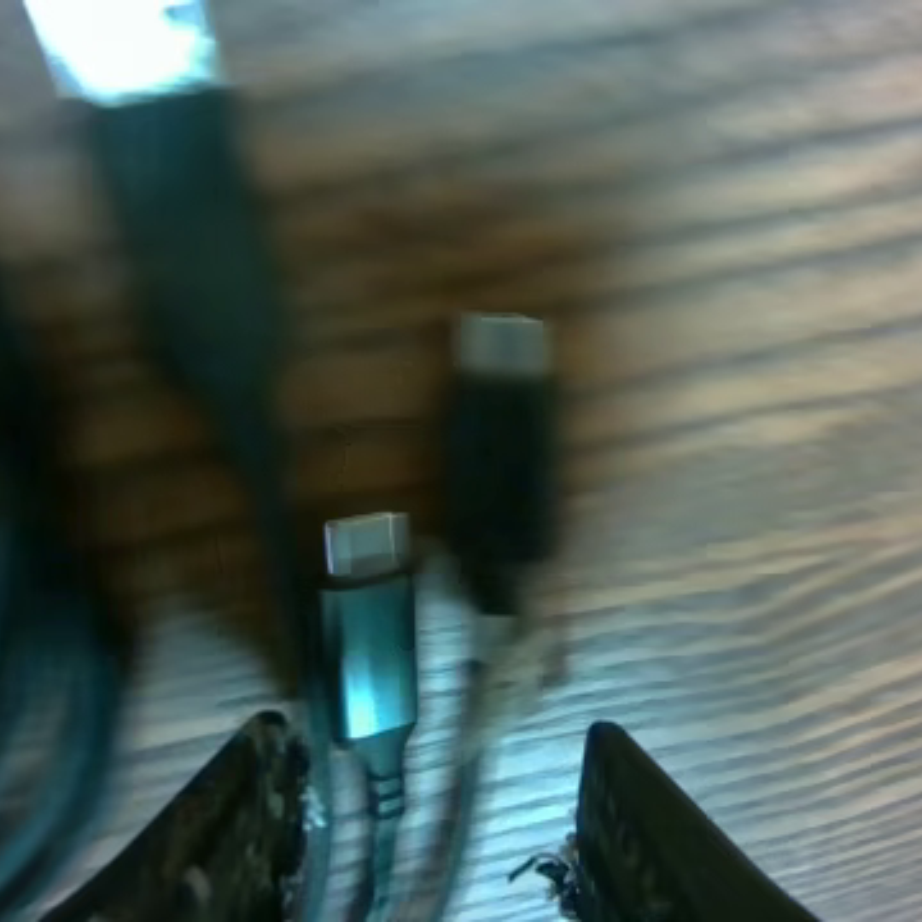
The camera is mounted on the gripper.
The forward offset of the silver-tipped plug near (367, 628) from the gripper's fingertips along the gripper's axis is 0.3 inches.
In the pointing direction, the distance still to close between the jaws and the black plug near (503, 449) is 0.7 inches.
Relative to where the jaws point in the wrist view, the black plug near (503, 449) is 1.2 inches up.
To center the silver-tipped plug near (367, 628) on the tool axis, the gripper moves 0.4 inches to the left and 0.5 inches up.
